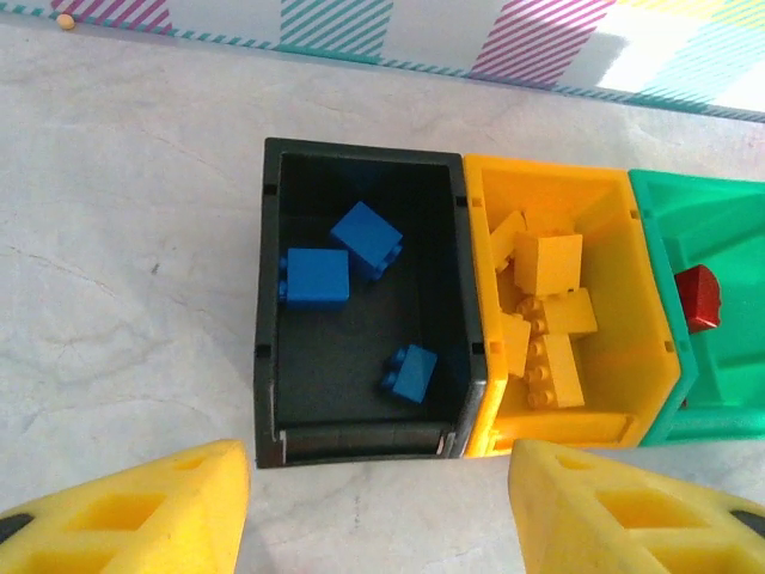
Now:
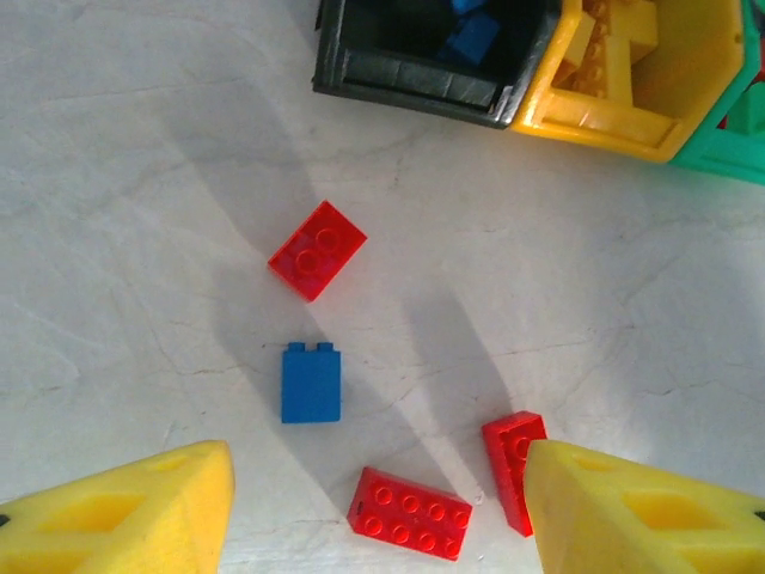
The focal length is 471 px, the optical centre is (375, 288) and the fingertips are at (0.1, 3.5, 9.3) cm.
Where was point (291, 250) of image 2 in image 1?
out of view
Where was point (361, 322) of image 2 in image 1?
out of view
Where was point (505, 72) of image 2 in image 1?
[445, 418]
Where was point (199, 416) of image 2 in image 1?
out of view
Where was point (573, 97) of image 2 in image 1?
[520, 420]
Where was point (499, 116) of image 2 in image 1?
[448, 455]
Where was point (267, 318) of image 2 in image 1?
out of view
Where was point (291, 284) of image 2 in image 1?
out of view
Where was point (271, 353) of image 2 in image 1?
out of view
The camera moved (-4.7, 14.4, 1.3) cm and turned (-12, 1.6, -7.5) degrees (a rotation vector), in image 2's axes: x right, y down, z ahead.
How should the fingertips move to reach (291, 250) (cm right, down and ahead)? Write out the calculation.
In image 1: out of view, so can't triangulate
Depth ≈ 25.1 cm
Right of the camera = (x − centre x) × depth / focal length = (291 − 375) × 25.1 / 471 = -4.5 cm
Down from the camera = (y − centre y) × depth / focal length = (250 − 288) × 25.1 / 471 = -2.0 cm
Offset = (right, down, depth) − fingertips = (-4.5, -2.0, 25.1) − (0.1, 3.5, 9.3) = (-4.6, -5.5, 15.8) cm
Between the fingers? no
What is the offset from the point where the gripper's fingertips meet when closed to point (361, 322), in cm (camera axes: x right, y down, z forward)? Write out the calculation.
In image 1: out of view, so can't triangulate
Depth ≈ 27.9 cm
Right of the camera = (x − centre x) × depth / focal length = (361 − 375) × 27.9 / 471 = -0.8 cm
Down from the camera = (y − centre y) × depth / focal length = (322 − 288) × 27.9 / 471 = 2.0 cm
Offset = (right, down, depth) − fingertips = (-0.8, 2.0, 27.9) − (0.1, 3.5, 9.3) = (-0.9, -1.5, 18.6) cm
Between the fingers? no
